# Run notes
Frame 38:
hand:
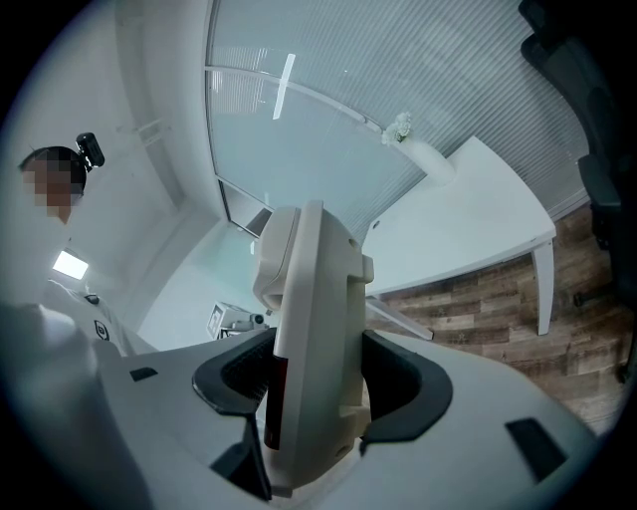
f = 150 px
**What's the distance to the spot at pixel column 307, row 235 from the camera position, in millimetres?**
Depth: 92 millimetres.

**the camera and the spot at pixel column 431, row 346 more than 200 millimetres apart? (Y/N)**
N

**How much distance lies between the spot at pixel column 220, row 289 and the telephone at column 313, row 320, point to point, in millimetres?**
Around 1963 millimetres.

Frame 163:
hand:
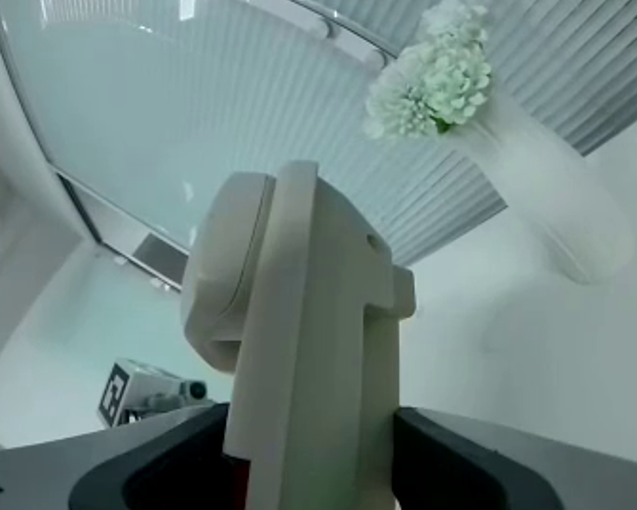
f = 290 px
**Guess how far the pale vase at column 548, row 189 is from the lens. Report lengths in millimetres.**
It's 190 millimetres away.

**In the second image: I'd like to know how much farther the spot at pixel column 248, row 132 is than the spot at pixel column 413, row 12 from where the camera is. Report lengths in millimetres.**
261 millimetres, approximately.

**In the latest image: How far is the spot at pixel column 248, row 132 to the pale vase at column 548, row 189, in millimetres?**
Best guess: 546 millimetres.

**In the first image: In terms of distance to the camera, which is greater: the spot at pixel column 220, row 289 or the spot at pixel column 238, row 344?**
The spot at pixel column 220, row 289, I'd say.

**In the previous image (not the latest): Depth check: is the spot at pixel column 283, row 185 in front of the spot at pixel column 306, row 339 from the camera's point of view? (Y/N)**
N

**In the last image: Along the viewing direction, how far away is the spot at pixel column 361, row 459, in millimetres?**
Looks like 86 millimetres.

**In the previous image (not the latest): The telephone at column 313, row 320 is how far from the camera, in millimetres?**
Estimated at 75 millimetres.

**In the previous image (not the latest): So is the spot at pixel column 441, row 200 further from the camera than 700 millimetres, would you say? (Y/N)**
N

